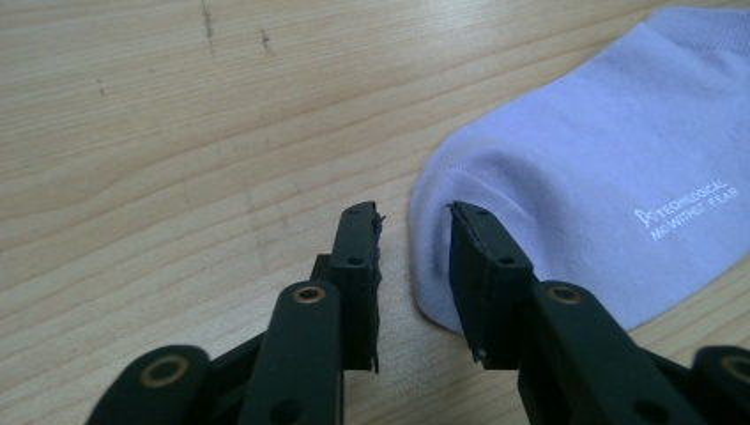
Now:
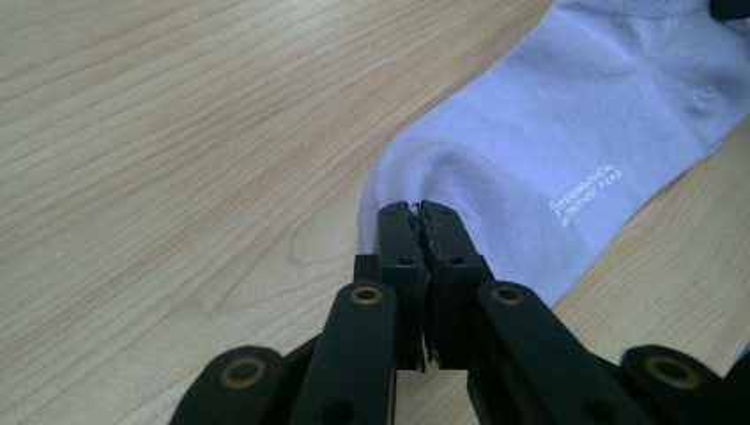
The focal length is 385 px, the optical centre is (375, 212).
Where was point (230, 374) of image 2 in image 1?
on the gripper
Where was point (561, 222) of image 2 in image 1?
moved
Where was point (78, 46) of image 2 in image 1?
[569, 24]
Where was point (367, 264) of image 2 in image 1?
on the gripper
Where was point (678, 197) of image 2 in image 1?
out of view
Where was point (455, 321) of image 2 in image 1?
on the gripper
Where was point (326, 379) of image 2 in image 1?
on the gripper
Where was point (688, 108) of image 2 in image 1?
out of view
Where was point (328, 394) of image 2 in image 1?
on the gripper
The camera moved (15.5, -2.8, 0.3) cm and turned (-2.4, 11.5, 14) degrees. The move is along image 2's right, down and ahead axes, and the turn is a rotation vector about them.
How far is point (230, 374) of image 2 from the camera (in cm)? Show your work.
Same point in image 1: it moves with the camera, so can't triangulate
Depth by eye ≈ 5.8 cm
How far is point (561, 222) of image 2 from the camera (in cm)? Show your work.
Same point in image 1: it moved, so can't triangulate
Depth by eye ≈ 14.1 cm
